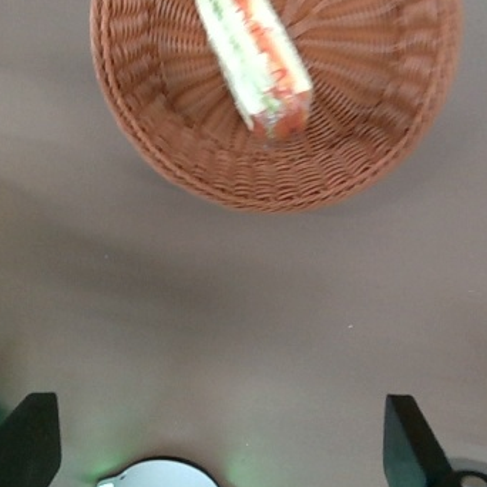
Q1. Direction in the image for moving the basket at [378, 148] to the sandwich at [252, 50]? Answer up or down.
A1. up

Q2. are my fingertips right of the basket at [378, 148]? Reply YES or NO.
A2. NO

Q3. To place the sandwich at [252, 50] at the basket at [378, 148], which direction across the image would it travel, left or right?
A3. right

